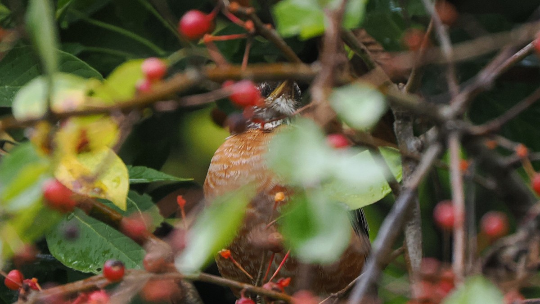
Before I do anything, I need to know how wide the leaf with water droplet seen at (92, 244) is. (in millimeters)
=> 31 millimeters
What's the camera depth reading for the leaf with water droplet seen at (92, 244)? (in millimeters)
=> Close to 521 millimeters.
